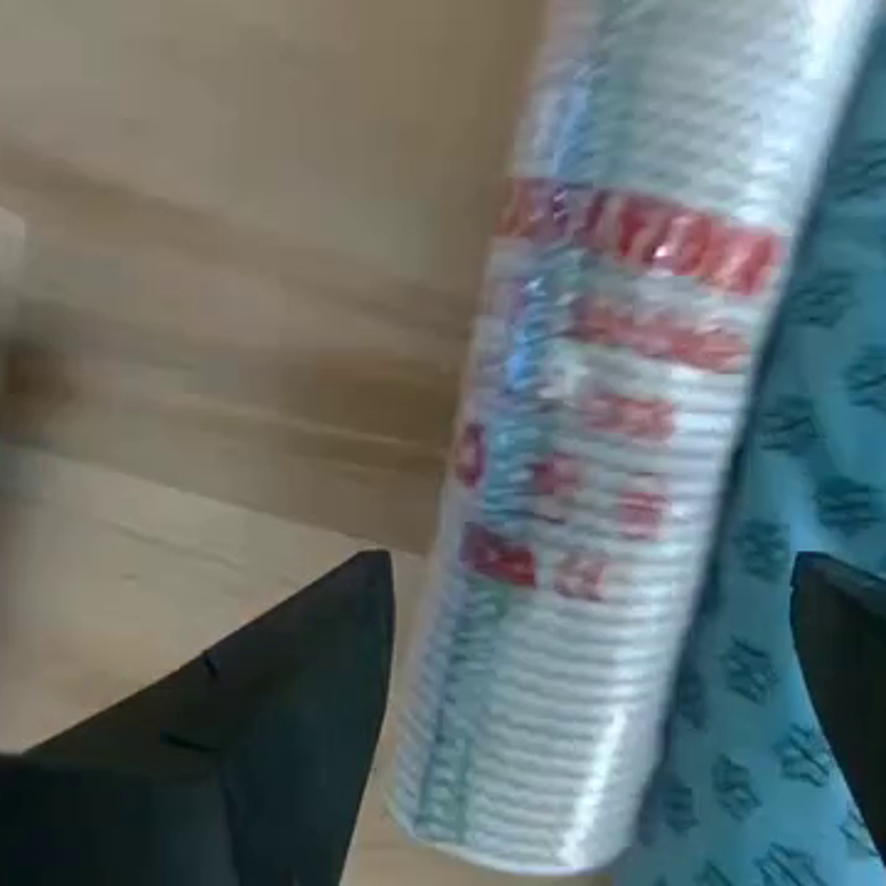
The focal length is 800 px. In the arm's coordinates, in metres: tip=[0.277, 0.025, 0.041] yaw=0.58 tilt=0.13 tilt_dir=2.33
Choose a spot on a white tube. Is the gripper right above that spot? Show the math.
White tube: pixel (638, 397)
Going straight down, the gripper lands at: (603, 548)
Offset right in the picture: about 0.005 m
Offset up in the picture: about 0.023 m
Picture right, in the arm's axes = (cos(yaw), sin(yaw)) = (cos(0.58), sin(0.58)) = (0.836, 0.548)
Picture up, in the arm's axes = (-sin(yaw), cos(yaw)) = (-0.548, 0.836)
Move = offset right * picture right + offset up * picture up = 0.005 * (0.836, 0.548) + 0.023 * (-0.548, 0.836) = (-0.008, 0.022) m
New position = tip + move = (0.277, 0.025) + (-0.008, 0.022) = (0.269, 0.047) m
Distance to move = sqrt((-0.008)^2 + 0.022^2) = 0.023 m
Lined up (within 0.02 m)? 0.023 >= 0.02, so no
